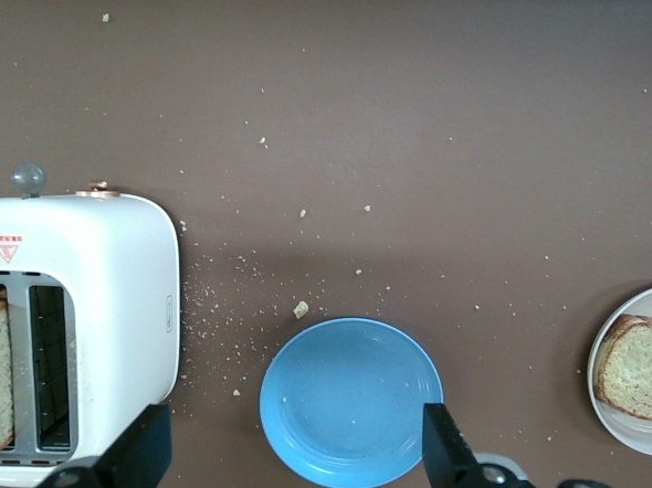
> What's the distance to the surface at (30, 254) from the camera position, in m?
The distance between the lens and the surface at (30, 254) is 0.297 metres.
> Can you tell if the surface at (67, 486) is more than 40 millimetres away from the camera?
Yes.
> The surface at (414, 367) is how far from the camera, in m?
The camera sees the surface at (414, 367) at a depth of 0.462 metres.
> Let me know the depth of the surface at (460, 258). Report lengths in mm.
Seen from the camera, the surface at (460, 258) lies at a depth of 460 millimetres.
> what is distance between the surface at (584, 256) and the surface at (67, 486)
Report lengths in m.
Taking depth into account, the surface at (584, 256) and the surface at (67, 486) are 0.498 metres apart.
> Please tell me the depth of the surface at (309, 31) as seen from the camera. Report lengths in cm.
Relative to the camera, the surface at (309, 31) sits at a depth of 43.3 centimetres.
